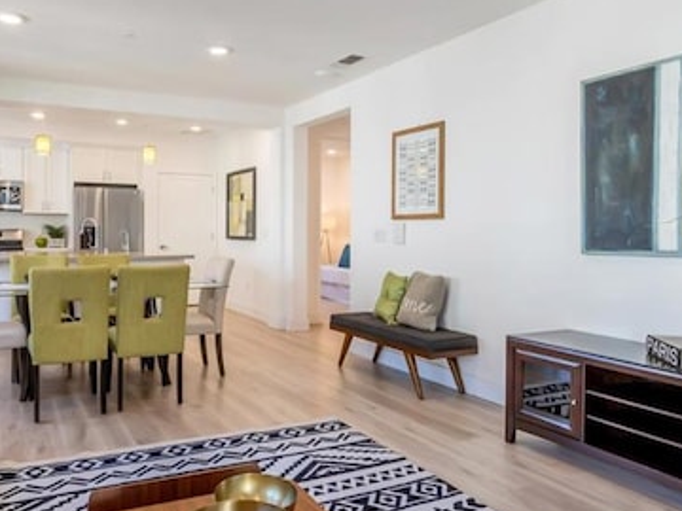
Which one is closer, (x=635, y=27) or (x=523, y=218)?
(x=635, y=27)

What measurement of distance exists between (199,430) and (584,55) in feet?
10.1

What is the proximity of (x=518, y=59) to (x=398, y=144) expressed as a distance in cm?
126

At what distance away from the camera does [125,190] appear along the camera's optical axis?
25.5 ft

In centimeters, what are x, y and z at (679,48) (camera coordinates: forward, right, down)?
(292, 164, -102)

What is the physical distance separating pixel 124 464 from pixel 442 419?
1.90 meters

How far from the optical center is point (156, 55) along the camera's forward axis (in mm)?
4309

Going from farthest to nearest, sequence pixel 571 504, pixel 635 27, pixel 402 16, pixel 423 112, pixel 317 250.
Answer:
pixel 317 250
pixel 423 112
pixel 402 16
pixel 635 27
pixel 571 504

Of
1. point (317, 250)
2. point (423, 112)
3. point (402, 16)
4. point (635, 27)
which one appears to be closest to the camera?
point (635, 27)

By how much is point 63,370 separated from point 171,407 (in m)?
1.50

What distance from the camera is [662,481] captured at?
2513mm

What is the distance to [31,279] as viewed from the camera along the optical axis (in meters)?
3.09

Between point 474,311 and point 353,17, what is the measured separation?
2.18m

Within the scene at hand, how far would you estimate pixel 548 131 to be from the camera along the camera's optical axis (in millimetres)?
3570

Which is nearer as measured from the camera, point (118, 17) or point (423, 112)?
point (118, 17)

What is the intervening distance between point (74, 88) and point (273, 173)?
237 centimetres

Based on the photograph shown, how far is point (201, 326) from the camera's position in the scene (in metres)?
4.20

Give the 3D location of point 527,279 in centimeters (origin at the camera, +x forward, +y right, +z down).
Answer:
(370, 116, 15)

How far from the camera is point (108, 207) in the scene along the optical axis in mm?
7604

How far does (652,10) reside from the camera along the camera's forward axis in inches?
119

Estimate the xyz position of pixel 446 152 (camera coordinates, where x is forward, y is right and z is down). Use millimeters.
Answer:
(4299, 768, -781)

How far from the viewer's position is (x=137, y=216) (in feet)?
25.6

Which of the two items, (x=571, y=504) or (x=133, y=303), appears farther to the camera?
(x=133, y=303)
